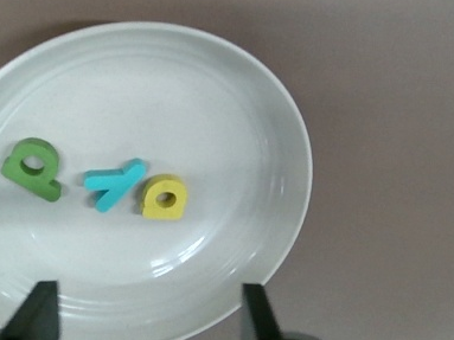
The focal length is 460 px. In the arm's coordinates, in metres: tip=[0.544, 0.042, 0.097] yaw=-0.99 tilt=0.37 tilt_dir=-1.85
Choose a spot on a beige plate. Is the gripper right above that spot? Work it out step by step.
Beige plate: at (216, 102)
Spot straight below the gripper: (118, 186)
Error right in the image ≈ 0.055 m
Error up in the image ≈ 0.042 m
Image right, in the arm's axes = (cos(yaw), sin(yaw)) = (cos(-0.99), sin(-0.99)) = (0.549, -0.836)
Image up, in the arm's axes = (-sin(yaw), cos(yaw)) = (0.836, 0.549)
Move = error right × image right + error up × image up = 0.055 × (0.549, -0.836) + 0.042 × (0.836, 0.549) = (0.065, -0.023) m
Goal = tip + move = (0.544, 0.042) + (0.065, -0.023) = (0.609, 0.019) m
Distance to move = √(0.065² + (-0.023)²) = 0.069 m
Lined up (within 0.02 m)? 0.069 ≥ 0.02, so no
